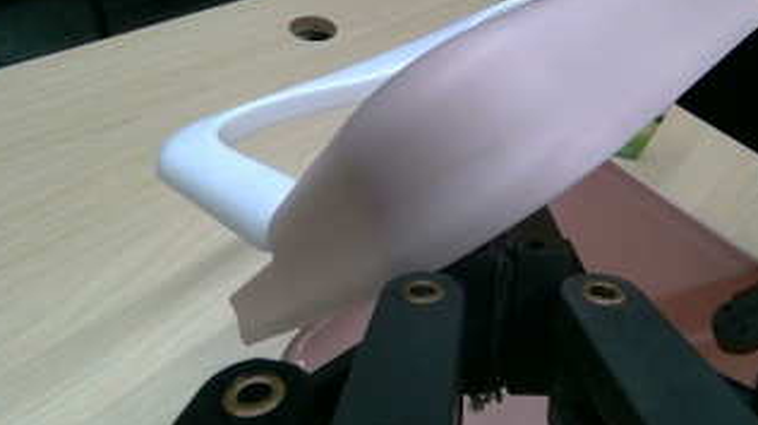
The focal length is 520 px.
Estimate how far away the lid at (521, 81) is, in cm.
7.8
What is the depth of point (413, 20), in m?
0.607
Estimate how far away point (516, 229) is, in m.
0.090
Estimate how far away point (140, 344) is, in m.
0.303
